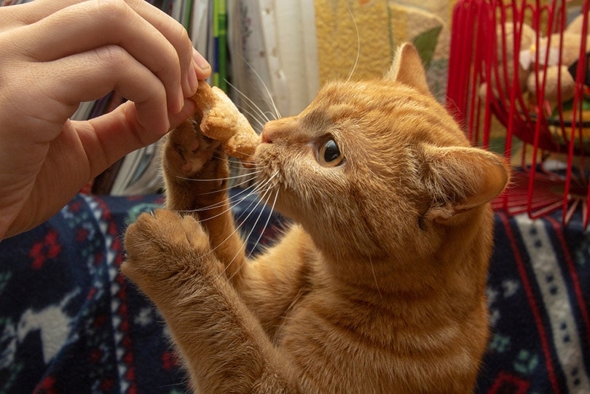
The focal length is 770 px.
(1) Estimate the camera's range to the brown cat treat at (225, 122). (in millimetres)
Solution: approximately 297 millimetres
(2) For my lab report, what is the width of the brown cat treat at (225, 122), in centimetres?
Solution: approximately 1.6 centimetres
